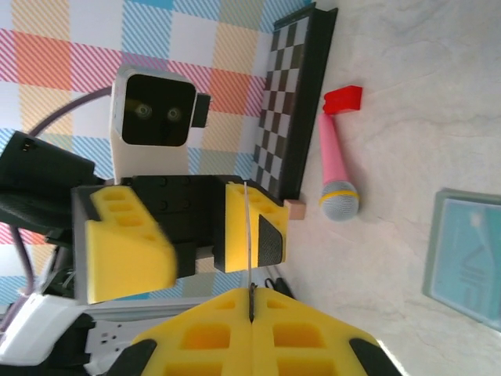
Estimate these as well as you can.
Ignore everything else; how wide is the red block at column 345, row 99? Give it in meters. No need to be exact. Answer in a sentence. The real width of the red block at column 345, row 99 is roughly 0.03 m.
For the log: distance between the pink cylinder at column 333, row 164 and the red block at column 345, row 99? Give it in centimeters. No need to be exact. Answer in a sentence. Measured point to point, the pink cylinder at column 333, row 164 and the red block at column 345, row 99 are 9 cm apart.
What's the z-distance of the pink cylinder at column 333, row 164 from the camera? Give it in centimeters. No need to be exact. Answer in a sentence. The camera sees the pink cylinder at column 333, row 164 at a depth of 43 cm.
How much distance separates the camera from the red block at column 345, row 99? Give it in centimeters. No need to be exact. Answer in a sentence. Seen from the camera, the red block at column 345, row 99 lies at a depth of 43 cm.
